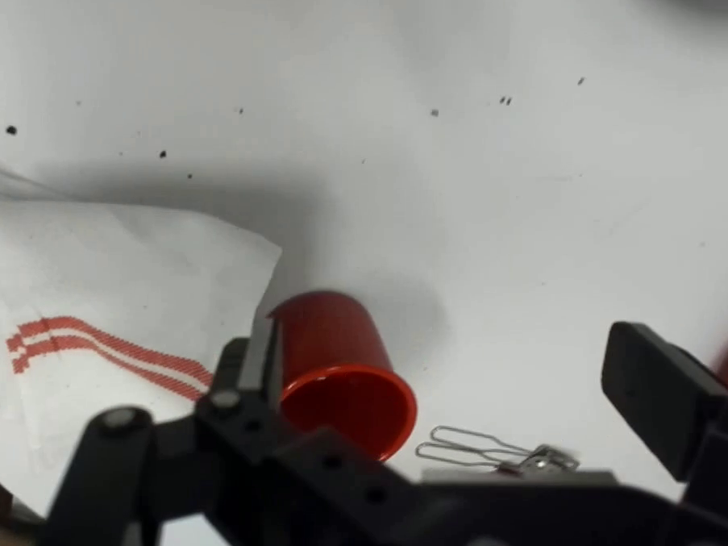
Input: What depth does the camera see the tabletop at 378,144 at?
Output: 338 mm
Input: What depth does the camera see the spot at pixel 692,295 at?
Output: 463 mm
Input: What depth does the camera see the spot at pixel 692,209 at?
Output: 415 mm
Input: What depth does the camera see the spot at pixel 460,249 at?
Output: 392 mm
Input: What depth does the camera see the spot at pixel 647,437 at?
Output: 145 mm
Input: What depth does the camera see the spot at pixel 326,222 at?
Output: 357 mm
